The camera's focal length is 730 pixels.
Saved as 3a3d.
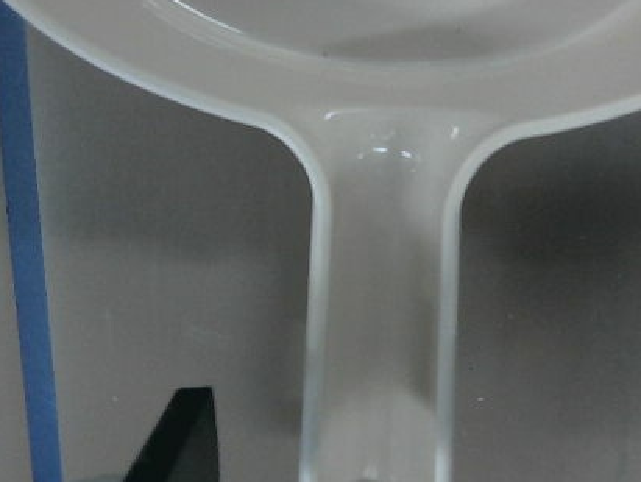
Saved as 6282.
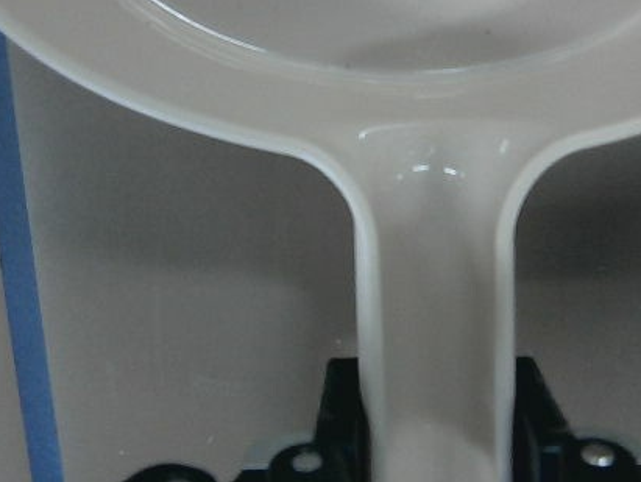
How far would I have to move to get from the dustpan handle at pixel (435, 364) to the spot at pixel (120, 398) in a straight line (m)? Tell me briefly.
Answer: Estimated: 0.12 meters.
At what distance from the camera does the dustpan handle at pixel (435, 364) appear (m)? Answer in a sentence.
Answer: It's roughly 0.14 meters from the lens.
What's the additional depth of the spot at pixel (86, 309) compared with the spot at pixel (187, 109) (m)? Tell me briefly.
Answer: Roughly 0.07 meters.
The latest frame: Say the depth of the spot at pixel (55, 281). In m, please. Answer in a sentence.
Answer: Its depth is about 0.22 meters.
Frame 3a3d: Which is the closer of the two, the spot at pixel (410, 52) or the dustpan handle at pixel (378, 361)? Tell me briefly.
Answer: Closer: the dustpan handle at pixel (378, 361)
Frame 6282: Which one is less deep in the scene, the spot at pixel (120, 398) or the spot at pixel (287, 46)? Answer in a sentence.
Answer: The spot at pixel (287, 46) is nearer the lens.
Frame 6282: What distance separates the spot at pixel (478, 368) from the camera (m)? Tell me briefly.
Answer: Approximately 0.14 meters.
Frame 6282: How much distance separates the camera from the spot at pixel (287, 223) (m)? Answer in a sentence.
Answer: Its depth is about 0.21 meters.
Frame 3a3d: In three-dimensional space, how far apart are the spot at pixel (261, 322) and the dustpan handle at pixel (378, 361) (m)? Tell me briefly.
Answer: roughly 0.07 meters
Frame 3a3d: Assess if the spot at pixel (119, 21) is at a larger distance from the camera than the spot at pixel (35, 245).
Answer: no
